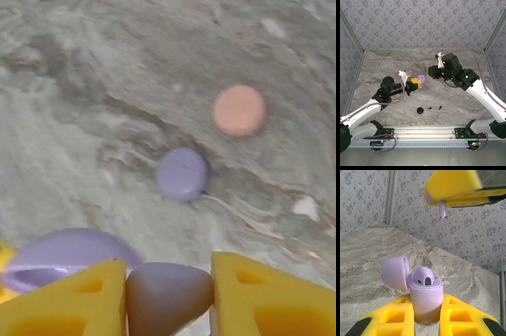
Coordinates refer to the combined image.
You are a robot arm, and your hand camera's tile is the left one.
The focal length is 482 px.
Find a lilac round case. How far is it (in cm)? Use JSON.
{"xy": [182, 172], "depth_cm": 43.7}
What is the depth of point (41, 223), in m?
0.513
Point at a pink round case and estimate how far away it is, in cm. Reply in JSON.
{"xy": [239, 110], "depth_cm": 43.7}
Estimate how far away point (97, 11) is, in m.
0.602
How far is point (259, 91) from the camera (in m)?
0.457
